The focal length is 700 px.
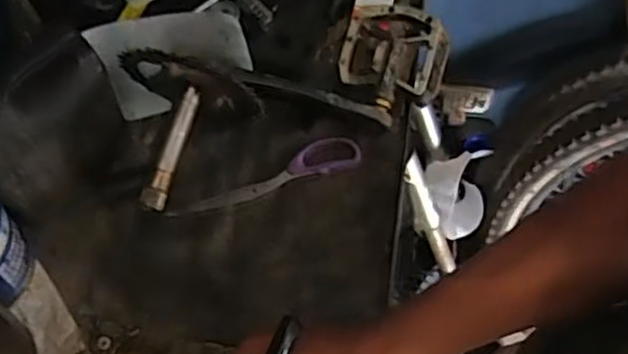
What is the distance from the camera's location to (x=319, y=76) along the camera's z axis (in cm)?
70.1

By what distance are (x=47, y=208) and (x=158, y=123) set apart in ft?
0.46

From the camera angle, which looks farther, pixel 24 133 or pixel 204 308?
pixel 204 308

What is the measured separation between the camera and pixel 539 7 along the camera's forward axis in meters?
1.12

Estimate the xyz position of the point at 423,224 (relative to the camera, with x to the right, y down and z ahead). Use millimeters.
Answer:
(185, 81, 1175)

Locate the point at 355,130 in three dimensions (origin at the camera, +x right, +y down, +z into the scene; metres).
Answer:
(0.041, -0.046, 0.684)

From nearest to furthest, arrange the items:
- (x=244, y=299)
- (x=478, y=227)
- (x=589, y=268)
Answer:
(x=589, y=268)
(x=244, y=299)
(x=478, y=227)

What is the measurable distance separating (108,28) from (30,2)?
0.09 meters

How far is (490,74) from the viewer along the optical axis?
1.28m

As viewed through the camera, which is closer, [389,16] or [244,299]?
[244,299]

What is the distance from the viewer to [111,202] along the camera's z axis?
2.167 feet

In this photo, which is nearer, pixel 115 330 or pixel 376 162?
pixel 115 330

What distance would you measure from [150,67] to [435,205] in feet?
2.12

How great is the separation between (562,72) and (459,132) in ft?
0.77

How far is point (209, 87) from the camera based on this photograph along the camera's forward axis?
636mm

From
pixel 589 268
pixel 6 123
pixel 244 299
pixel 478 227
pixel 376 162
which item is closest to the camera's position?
pixel 589 268

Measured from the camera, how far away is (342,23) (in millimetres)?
749

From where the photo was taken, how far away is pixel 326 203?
656 mm

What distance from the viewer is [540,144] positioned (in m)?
1.12

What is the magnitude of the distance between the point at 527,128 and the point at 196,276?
2.306ft

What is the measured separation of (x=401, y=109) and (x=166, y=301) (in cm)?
28.7

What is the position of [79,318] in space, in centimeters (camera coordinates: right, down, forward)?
(-20.9, 12.5, 62.0)

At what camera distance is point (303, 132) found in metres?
0.69
